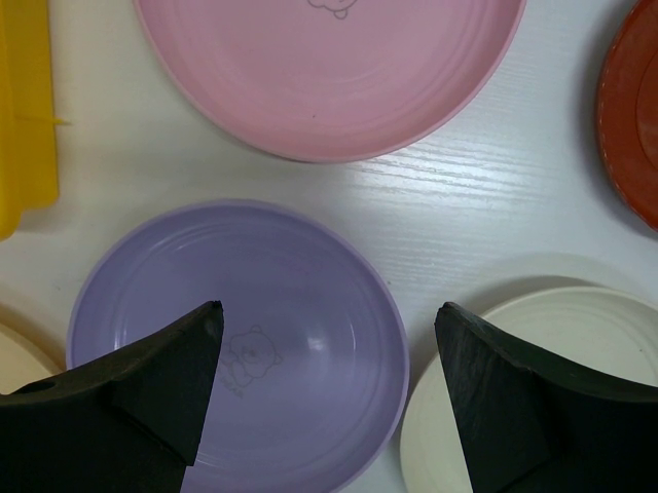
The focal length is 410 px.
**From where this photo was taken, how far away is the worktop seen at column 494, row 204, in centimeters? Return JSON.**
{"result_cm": 24.3}

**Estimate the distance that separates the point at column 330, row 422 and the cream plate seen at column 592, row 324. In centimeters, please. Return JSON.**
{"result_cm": 17.8}

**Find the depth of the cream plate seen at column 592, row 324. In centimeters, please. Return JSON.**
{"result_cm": 25.1}

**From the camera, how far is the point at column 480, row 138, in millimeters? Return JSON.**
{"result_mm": 235}

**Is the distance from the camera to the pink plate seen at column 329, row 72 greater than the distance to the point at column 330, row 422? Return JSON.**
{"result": false}

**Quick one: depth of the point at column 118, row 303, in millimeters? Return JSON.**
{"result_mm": 238}

